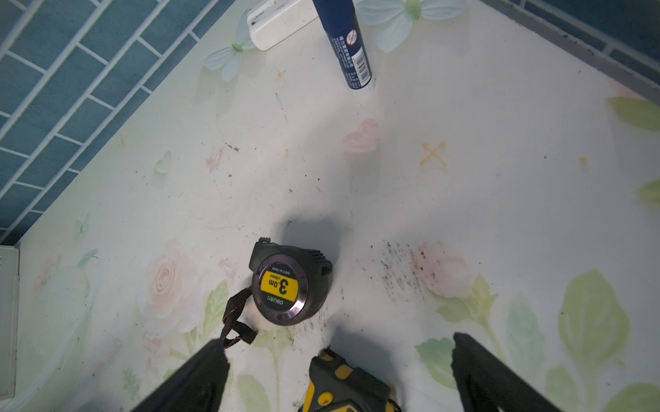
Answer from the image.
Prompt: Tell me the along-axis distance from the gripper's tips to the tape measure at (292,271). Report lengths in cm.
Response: 7.9 cm

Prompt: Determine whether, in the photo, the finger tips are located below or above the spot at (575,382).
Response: Above

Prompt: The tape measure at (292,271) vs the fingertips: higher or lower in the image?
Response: Higher

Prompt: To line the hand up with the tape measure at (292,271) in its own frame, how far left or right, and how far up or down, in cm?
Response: Left 3.3 cm, then down 2.9 cm

